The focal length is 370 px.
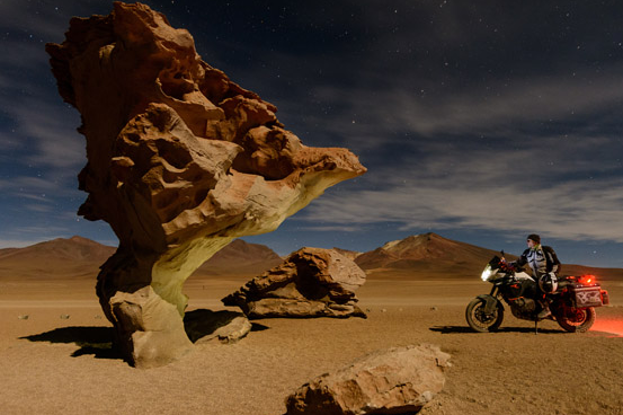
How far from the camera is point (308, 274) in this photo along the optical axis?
570 inches

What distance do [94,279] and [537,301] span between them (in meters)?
77.8

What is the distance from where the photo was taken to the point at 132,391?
561 centimetres

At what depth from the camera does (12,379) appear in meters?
6.47

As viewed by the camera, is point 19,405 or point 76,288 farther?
point 76,288

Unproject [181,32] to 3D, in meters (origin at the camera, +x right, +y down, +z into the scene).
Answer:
(-2.97, -4.01, 8.59)

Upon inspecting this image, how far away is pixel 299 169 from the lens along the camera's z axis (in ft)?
33.8

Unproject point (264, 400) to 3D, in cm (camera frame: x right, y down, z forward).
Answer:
(-65, 264, 501)

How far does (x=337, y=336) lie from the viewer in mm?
9978

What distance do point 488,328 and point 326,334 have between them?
14.1 ft

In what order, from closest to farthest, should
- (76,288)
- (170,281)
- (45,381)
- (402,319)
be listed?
(45,381)
(170,281)
(402,319)
(76,288)

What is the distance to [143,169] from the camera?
7.10 m

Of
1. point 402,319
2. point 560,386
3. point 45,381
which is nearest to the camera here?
point 560,386

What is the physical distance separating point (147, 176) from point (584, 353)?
852 cm

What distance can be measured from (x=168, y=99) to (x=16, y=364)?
247 inches

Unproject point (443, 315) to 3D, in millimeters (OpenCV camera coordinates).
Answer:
(4980, 4071, 13739)

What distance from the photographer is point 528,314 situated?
29.8 ft

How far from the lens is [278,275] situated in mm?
14141

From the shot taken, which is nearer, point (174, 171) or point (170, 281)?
point (174, 171)

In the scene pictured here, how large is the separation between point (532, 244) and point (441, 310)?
7.03 m

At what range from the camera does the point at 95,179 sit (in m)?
10.5

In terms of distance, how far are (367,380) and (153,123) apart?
5863 millimetres
